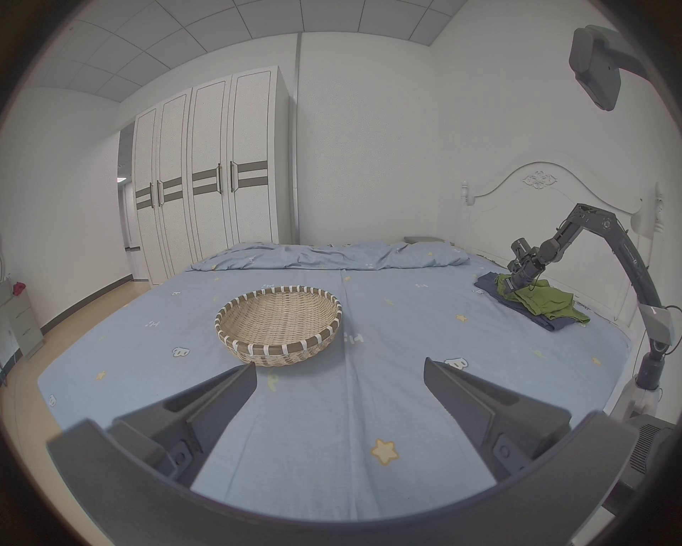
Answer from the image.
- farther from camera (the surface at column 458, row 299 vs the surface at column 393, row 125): The surface at column 393, row 125
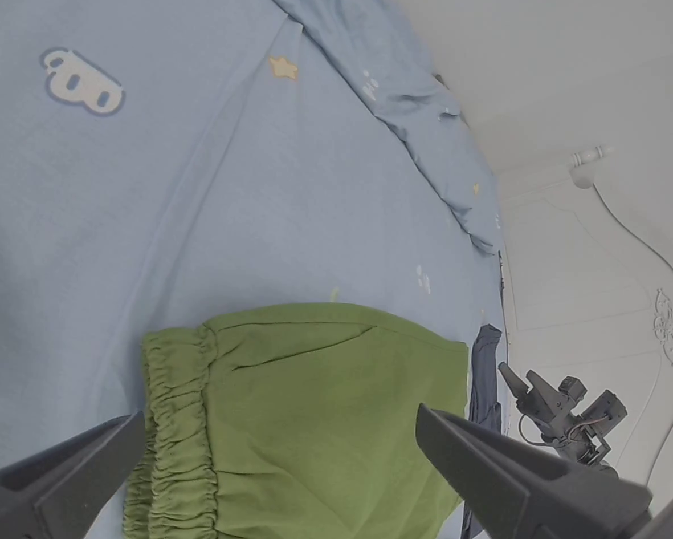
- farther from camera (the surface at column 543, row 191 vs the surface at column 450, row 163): The surface at column 543, row 191
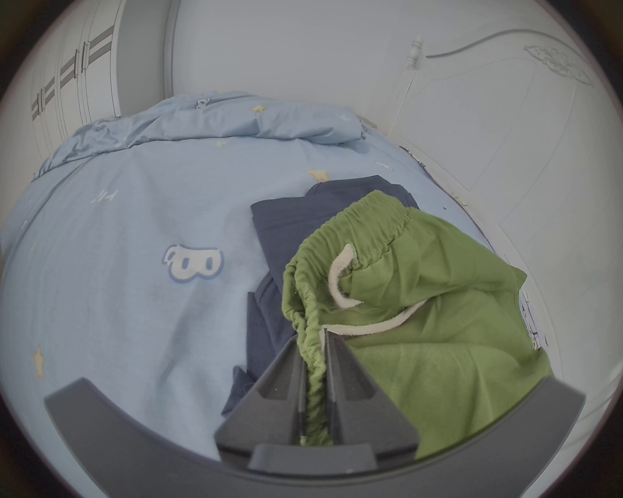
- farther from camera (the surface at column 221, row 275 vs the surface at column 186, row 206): The surface at column 186, row 206
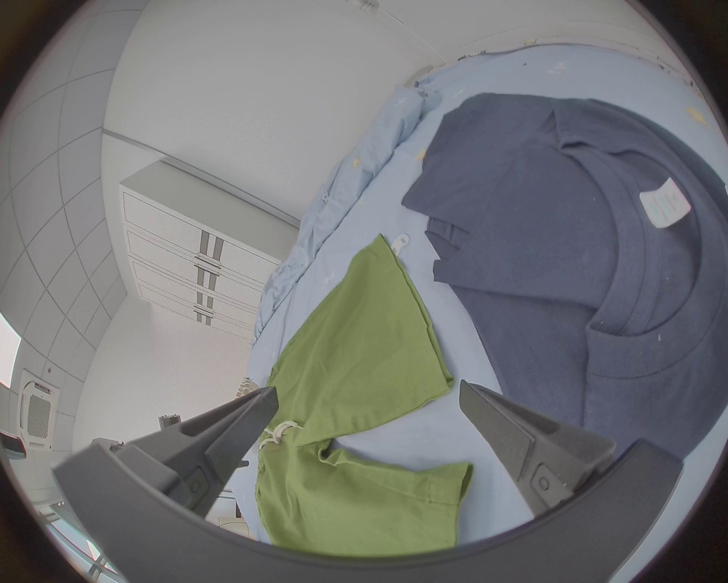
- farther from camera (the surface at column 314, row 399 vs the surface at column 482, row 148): The surface at column 314, row 399
